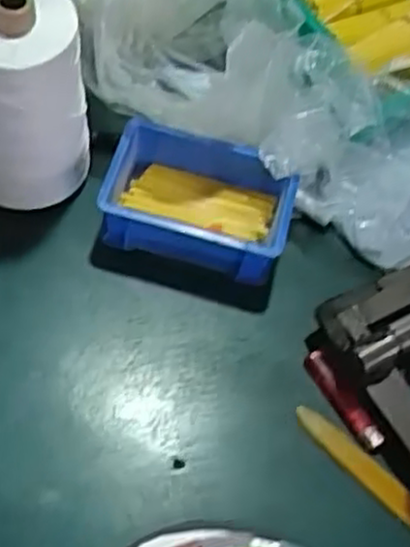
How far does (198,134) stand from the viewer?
0.606 metres

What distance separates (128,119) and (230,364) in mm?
218

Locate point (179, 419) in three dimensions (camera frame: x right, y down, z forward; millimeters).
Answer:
(-19, 108, 550)

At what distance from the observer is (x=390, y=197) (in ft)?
2.061

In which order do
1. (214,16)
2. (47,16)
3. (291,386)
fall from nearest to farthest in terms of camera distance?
1. (47,16)
2. (291,386)
3. (214,16)

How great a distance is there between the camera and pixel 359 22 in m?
0.711

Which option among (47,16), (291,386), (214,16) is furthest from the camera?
(214,16)

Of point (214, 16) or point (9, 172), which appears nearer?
point (9, 172)

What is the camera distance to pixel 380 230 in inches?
24.57

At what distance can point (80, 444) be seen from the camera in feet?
1.725

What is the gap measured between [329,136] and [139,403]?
0.259 metres

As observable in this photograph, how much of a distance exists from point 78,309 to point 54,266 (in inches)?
1.68

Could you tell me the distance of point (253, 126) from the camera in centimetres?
60.2

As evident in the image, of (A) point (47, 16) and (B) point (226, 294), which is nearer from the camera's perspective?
(A) point (47, 16)

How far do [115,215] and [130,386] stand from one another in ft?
0.428

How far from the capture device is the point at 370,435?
0.546 metres

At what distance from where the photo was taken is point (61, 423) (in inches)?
20.96

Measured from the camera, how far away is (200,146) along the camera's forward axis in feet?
2.004

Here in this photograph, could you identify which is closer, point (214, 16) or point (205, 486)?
point (205, 486)

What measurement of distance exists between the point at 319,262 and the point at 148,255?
137mm

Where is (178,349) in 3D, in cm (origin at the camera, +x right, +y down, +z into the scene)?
(-2.0, 5.8, 57.6)

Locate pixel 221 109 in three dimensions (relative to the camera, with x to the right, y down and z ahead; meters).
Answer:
(0.012, -0.125, 0.587)

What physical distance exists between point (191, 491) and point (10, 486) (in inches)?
4.96
